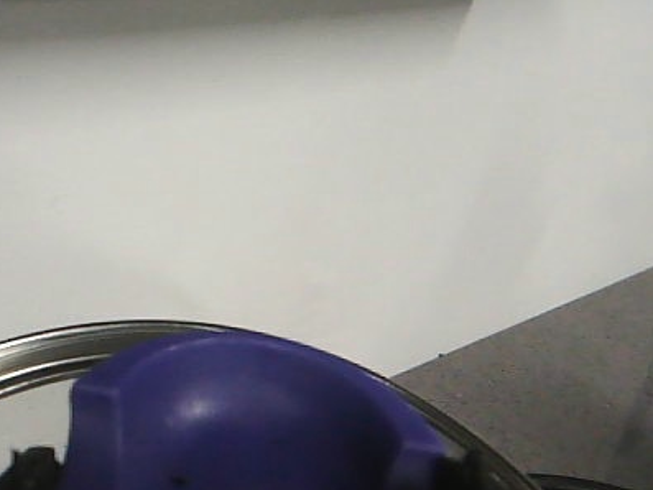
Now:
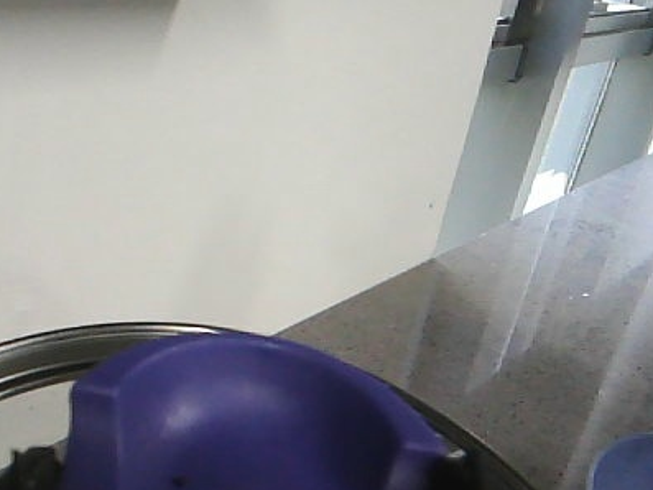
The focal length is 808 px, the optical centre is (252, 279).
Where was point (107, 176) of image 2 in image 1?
[397, 163]
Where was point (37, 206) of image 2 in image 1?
[339, 189]
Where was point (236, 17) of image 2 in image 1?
[523, 10]
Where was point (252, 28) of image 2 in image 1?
[537, 20]
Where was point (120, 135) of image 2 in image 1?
[412, 125]
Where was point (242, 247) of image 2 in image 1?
[507, 231]
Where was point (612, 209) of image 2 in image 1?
out of view
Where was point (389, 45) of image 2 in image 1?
out of view
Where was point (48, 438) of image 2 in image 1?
hidden
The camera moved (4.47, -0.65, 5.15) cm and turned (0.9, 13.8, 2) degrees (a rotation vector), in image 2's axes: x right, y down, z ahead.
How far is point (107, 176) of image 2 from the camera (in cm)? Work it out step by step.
In image 1: (397, 163)
Lens distortion: small
Corrected for the turn = (397, 163) rotated by (-0.9, -13.8, -2) degrees = (197, 176)
Shift in x = 197 - 107 = 90 px
Pixels from centre = 197 - 252 = -55 px
Depth = (focal length * move right - pixels from centre * move ahead) / shift = (808 * 4.47 - (-55) * 5.15) / 90 = (3611.76 - (-283.25)) / 90 = 3895.01 / 90 = 43.3 cm
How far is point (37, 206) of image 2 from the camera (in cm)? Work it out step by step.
In image 1: (339, 189)
Lens distortion: small
Corrected for the turn = (339, 189) rotated by (-0.9, -13.8, -2) degrees = (140, 202)
Shift in x = 140 - 37 = 103 px
Pixels from centre = 140 - 252 = -112 px
Depth = (focal length * move right - pixels from centre * move ahead) / shift = (808 * 4.47 - (-112) * 5.15) / 103 = (3611.76 - (-576.8)) / 103 = 4188.56 / 103 = 40.7 cm
